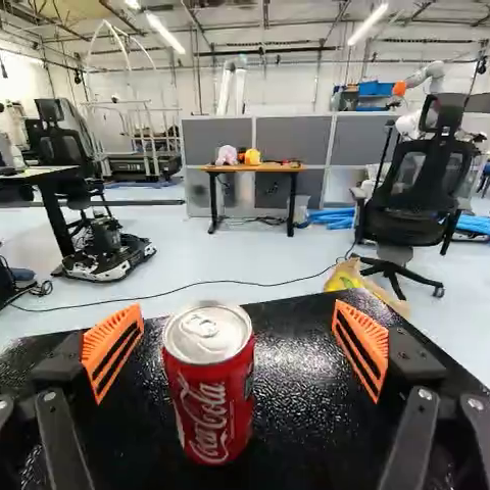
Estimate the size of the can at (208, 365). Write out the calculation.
True size ≈ 11.4 cm
Edges: (208, 301), (208, 463)
Size in pixels = 463 − 301 = 162 px
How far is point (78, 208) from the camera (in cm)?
246.7
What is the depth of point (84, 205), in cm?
248.3
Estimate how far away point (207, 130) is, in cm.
265.0
